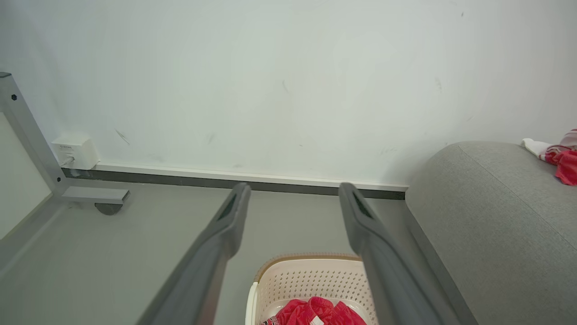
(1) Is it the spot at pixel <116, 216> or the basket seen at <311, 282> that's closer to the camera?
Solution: basket seen at <311, 282>
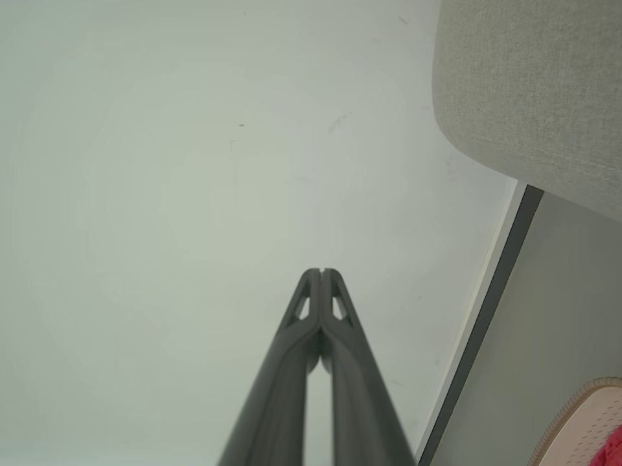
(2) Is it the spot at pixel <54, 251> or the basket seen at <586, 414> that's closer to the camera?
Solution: basket seen at <586, 414>
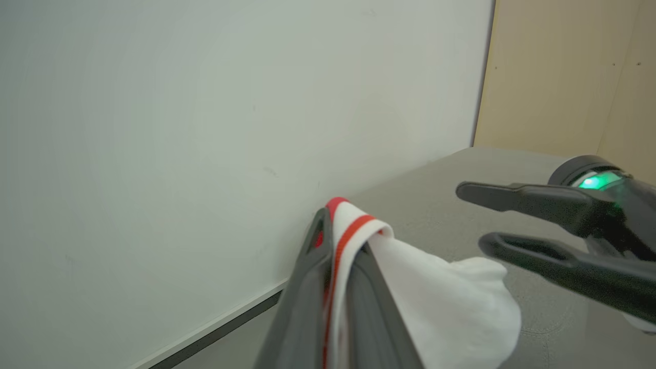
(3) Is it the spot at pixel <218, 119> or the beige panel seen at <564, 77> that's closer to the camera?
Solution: spot at pixel <218, 119>
